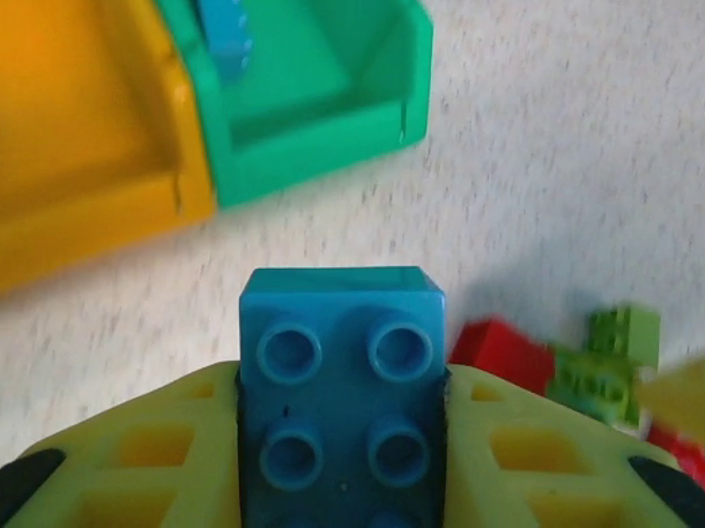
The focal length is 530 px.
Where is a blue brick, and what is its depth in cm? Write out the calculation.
Position in the image: (341, 405)
Endpoints: (239, 397), (442, 397)
Apparent size = 442 - 239 = 203 px
Physical size ~ 3.1 cm
Distance from the camera = focal length * physical size / apparent size = 530 * 3.1 / 203 = 8.1 cm
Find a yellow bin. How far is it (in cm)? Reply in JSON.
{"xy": [56, 149], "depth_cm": 26.3}
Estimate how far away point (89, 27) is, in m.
0.288
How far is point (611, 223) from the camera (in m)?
0.342
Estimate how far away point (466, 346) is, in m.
0.272
